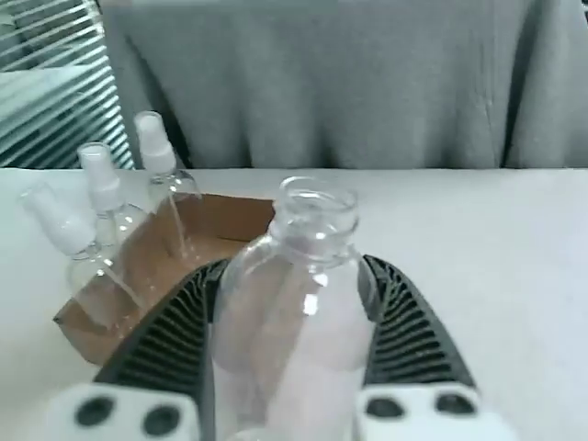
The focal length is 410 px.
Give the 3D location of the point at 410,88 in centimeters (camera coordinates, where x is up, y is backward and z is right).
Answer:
(12.9, -40.5, 10.5)

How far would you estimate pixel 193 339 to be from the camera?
3.75 inches

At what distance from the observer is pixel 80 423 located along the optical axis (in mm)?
69

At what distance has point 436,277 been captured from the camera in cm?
35.1

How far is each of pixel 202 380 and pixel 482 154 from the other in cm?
43.9

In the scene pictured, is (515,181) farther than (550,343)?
Yes

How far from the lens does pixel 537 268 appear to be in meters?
0.342

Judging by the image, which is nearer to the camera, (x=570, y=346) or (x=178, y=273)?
(x=570, y=346)

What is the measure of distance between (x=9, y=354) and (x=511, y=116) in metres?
0.512

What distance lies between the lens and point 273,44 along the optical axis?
40.1 centimetres

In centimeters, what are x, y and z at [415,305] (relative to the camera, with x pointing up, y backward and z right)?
(-2.2, -10.7, 2.9)

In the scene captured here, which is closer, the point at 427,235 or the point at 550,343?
the point at 550,343

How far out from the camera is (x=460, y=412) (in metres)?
0.075

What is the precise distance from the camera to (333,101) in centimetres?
43.2

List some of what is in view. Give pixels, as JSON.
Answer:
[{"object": "clear open-necked bottle", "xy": [297, 322]}]

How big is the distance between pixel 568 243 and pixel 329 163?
0.255 metres

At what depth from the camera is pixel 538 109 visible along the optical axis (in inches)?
15.60

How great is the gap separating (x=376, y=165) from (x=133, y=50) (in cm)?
29.6
